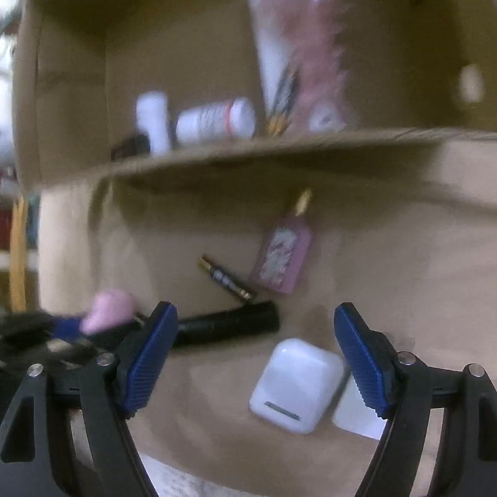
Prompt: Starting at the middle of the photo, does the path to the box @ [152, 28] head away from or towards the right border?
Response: away from

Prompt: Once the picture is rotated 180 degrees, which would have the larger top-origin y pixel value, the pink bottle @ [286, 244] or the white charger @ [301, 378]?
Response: the pink bottle

